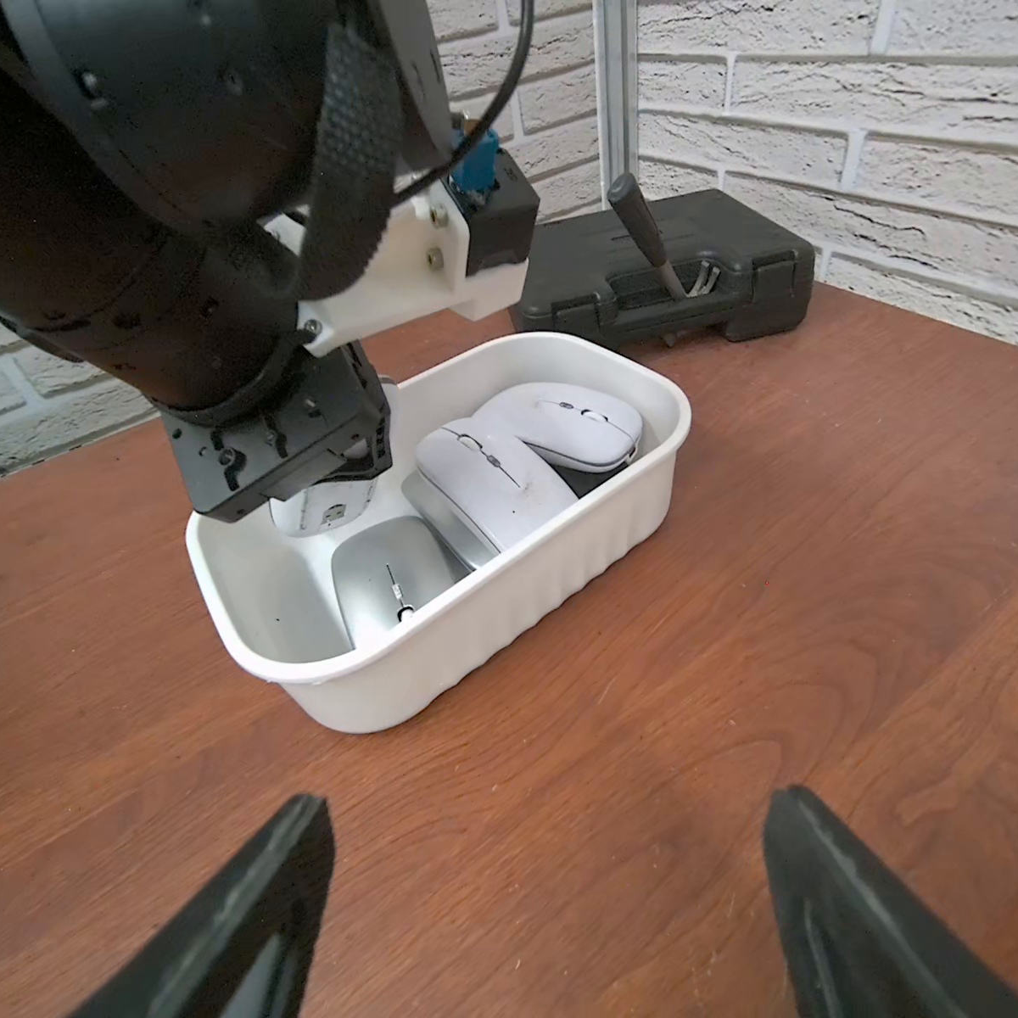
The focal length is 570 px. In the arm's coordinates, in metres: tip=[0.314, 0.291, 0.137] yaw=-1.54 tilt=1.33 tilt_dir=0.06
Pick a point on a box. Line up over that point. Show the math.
Box: at (514, 616)
Spot straight below the gripper: (599, 1012)
Error right in the image ≈ -0.031 m
Error up in the image ≈ 0.128 m
Image right, in the arm's axes = (cos(yaw), sin(yaw)) = (cos(-1.54), sin(-1.54)) = (0.031, -1.000)
Image up, in the arm's axes = (-sin(yaw), cos(yaw)) = (1.000, 0.031)
Move = error right × image right + error up × image up = -0.031 × (0.031, -1.000) + 0.128 × (1.000, 0.031) = (0.127, 0.035) m
Target = tip + move = (0.314, 0.291) + (0.127, 0.035) = (0.441, 0.326) m
Distance to move = √(0.127² + 0.035²) = 0.132 m
Lined up before the move (within 0.02 m)? 0.132 ≥ 0.02, so no
